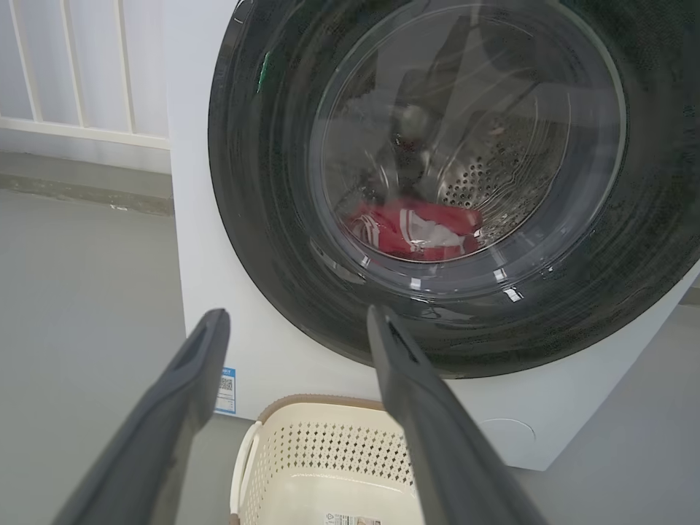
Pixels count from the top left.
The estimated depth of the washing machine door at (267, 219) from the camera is 34 cm.
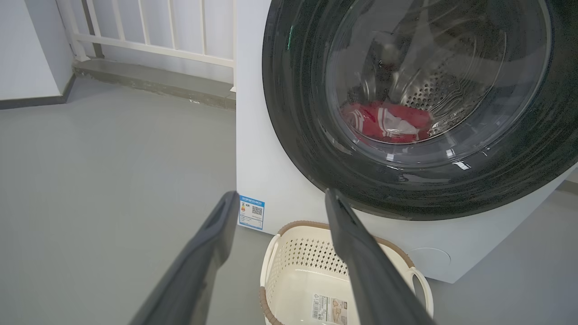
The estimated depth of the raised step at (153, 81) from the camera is 108 cm.
